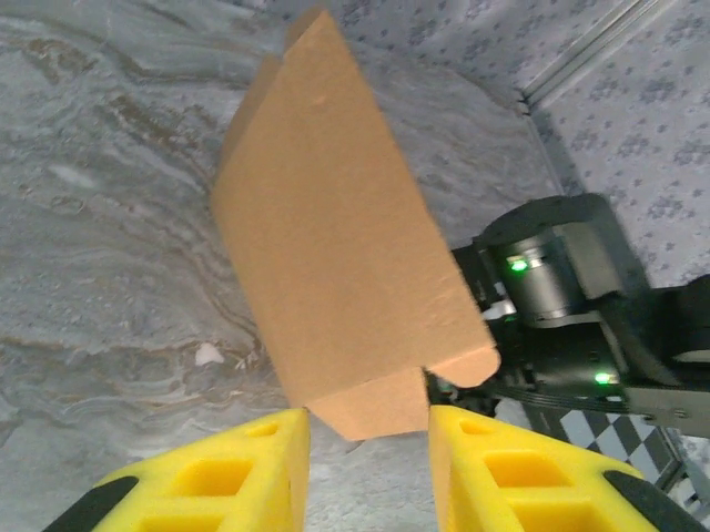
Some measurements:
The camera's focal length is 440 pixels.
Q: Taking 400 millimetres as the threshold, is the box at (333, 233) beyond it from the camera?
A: no
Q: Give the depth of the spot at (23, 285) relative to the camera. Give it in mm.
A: Depth: 301 millimetres.
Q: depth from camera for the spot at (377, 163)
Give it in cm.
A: I'd say 22.0 centimetres.
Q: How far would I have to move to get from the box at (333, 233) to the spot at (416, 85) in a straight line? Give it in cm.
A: Around 46.8 centimetres.
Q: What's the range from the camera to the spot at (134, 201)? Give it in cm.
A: Somewhere near 36.3 centimetres.
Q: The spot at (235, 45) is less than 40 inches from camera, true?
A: yes
